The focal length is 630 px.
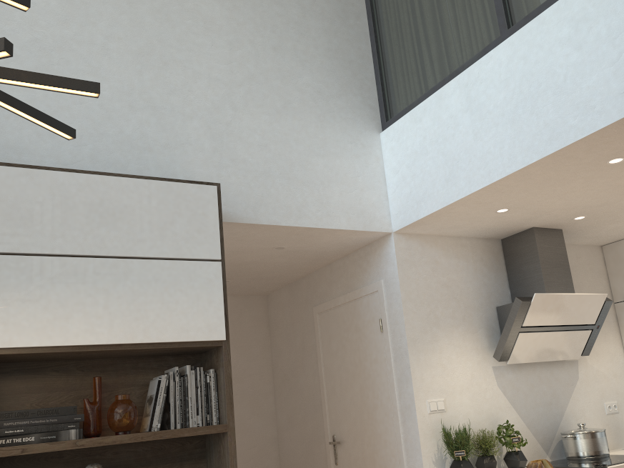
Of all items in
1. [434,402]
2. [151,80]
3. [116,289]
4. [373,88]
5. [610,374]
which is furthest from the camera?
[610,374]

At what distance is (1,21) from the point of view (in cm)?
329

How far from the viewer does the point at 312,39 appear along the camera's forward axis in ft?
13.9

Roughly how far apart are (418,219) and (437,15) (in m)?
1.26

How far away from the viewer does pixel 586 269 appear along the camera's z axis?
4.92 meters

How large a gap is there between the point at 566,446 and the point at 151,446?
2715mm

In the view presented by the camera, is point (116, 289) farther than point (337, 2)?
No

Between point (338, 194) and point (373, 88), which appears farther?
point (373, 88)

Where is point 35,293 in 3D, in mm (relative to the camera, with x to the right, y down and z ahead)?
(-1147, 247, 2663)

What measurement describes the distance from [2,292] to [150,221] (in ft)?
2.28

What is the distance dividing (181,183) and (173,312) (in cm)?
64

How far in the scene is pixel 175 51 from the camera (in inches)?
146

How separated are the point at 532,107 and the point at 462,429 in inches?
74.6

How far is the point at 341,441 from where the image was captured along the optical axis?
451 cm

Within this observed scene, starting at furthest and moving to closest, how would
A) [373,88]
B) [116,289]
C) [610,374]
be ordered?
1. [610,374]
2. [373,88]
3. [116,289]

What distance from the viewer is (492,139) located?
335cm

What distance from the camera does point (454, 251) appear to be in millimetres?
4307

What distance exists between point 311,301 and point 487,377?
59.9 inches

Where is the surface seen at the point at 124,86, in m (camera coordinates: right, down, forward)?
(-1.02, -0.80, 3.50)

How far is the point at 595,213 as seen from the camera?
161 inches

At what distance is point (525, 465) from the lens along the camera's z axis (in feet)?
12.6

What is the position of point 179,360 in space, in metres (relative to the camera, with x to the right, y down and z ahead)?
(-0.66, 0.64, 3.20)

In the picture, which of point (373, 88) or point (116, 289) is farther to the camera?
point (373, 88)
